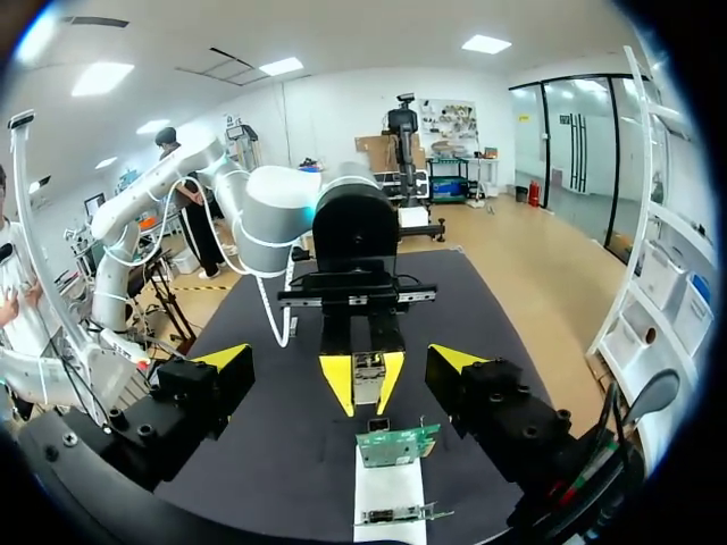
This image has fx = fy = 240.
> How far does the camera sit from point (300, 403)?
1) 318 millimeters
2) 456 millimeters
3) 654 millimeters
1
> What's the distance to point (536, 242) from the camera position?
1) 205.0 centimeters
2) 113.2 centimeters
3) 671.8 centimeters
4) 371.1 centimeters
1
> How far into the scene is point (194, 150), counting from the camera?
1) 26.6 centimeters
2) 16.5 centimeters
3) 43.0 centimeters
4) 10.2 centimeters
3
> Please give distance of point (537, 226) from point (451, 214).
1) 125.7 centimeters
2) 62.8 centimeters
1
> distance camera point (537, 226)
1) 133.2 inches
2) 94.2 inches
2
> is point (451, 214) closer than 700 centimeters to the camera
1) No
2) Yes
2
